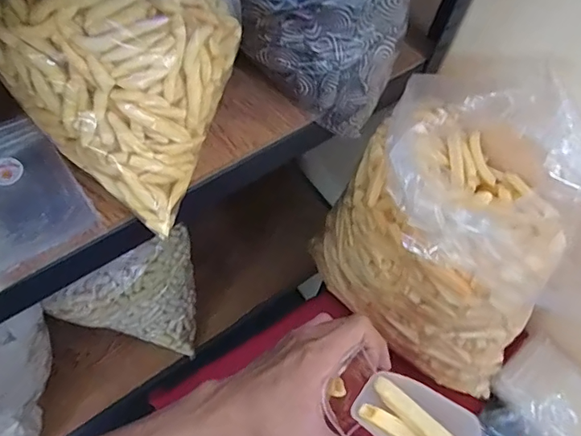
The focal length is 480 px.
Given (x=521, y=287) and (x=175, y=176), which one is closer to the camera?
(x=175, y=176)

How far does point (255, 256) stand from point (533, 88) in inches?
25.04

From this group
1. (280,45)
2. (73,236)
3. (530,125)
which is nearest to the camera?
(73,236)

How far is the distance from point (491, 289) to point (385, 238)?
0.407ft

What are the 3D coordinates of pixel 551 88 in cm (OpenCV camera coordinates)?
(27.3, -13.7, 51.5)

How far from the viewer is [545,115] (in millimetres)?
526

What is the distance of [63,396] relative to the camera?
0.836 metres

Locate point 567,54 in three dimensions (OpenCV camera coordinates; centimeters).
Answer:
(27.6, -16.5, 49.1)

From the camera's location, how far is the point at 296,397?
37.7 centimetres

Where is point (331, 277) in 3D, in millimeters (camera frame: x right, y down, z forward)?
(56, 83, 693)

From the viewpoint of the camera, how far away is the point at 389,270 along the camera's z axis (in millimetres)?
553

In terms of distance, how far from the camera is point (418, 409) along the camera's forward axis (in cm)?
35.6

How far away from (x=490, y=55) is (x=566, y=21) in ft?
0.264

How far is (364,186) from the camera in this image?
0.602 m

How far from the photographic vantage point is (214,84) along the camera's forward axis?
0.423 metres

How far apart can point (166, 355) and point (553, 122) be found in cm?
72.9

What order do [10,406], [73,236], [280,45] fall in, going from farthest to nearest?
1. [10,406]
2. [280,45]
3. [73,236]

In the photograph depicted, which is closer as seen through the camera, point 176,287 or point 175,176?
point 175,176

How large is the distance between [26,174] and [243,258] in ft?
1.968

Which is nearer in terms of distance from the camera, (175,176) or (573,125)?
(175,176)

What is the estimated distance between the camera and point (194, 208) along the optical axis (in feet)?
3.400

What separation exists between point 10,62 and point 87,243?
16.5 cm

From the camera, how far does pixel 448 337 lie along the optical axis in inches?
23.31
